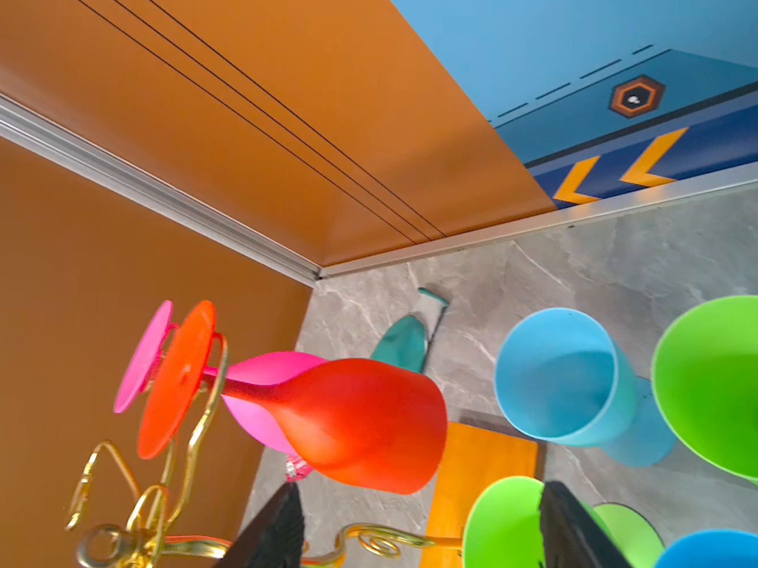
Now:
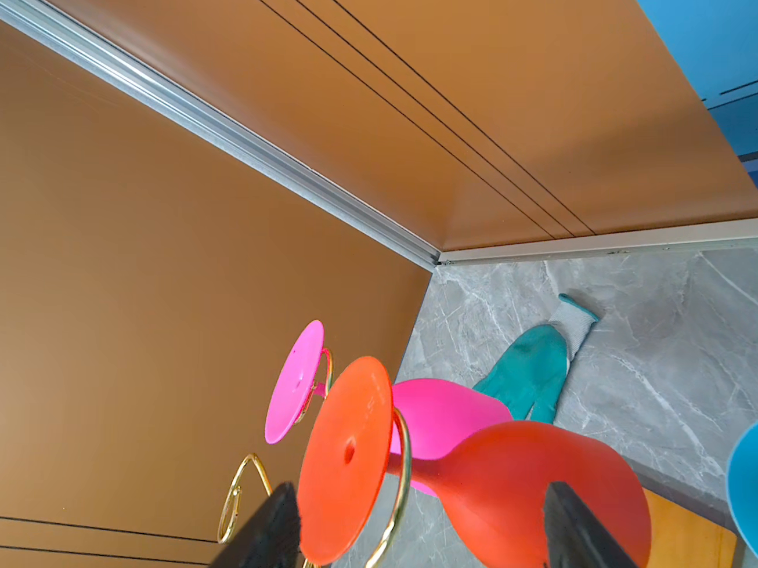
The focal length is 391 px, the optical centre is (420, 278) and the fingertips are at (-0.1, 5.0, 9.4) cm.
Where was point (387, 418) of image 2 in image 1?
[210, 334]
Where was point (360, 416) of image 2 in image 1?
[194, 347]
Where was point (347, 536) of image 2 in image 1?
[166, 430]
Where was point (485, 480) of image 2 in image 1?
[311, 394]
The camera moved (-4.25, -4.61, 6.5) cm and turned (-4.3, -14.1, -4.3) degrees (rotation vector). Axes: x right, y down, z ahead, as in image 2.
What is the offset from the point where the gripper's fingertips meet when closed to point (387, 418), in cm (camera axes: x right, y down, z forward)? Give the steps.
Same point in image 1: (210, 334)
Lens distortion: small
Corrected for the turn = (210, 334) rotated by (4.3, 14.1, 4.3) degrees = (320, 290)
Parallax in y = 290 − 418 = -128 px
Pixels from centre = 290 − 278 = 12 px
Depth = (focal length × move down − pixels from centre × move ahead) / parallax = (391 × (-4.61) − 12 × 6.5) / (-128) = (-1802.51 − 78) / (-128) = -1880.51 / (-128) = 14.7 cm
Right of the camera ≈ -1.3 cm
Down from the camera ≈ 4.9 cm
Offset = (right, down, depth) − fingertips = (-1.3, 4.9, 14.7) − (-0.1, 5.0, 9.4) = (-1.2, -0.1, 5.3) cm
Between the fingers? no
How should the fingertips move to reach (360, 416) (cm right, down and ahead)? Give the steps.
Same point in image 1: (194, 347)
Lens distortion: small
Corrected for the turn = (194, 347) rotated by (4.3, 14.1, 4.3) degrees = (307, 300)
Parallax in y = 300 − 416 = -116 px
Pixels from centre = 300 − 278 = 22 px
Depth = (focal length × move down − pixels from centre × move ahead) / parallax = (391 × (-4.61) − 22 × 6.5) / (-116) = (-1802.51 − 143) / (-116) = -1945.51 / (-116) = 16.8 cm
Right of the camera ≈ -2.6 cm
Down from the camera ≈ 5.5 cm
Offset = (right, down, depth) − fingertips = (-2.6, 5.5, 16.8) − (-0.1, 5.0, 9.4) = (-2.5, 0.5, 7.4) cm
Between the fingers? no
